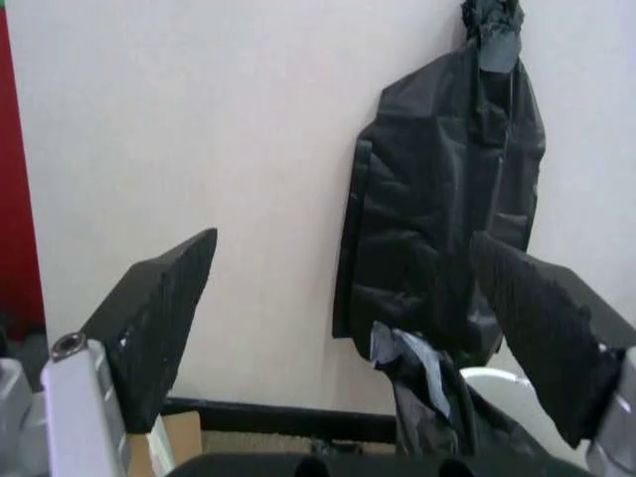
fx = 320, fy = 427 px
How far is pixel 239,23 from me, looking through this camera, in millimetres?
The depth is 415 millimetres.
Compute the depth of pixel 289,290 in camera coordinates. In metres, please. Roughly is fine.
I'd estimate 0.54 metres.
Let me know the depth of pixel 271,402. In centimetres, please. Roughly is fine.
Pixel 271,402 sits about 61 centimetres away.
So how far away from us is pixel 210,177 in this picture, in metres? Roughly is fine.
Its depth is about 0.47 metres.
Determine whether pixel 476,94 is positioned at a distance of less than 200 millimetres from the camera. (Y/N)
N.
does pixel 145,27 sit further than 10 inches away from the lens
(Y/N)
Y.
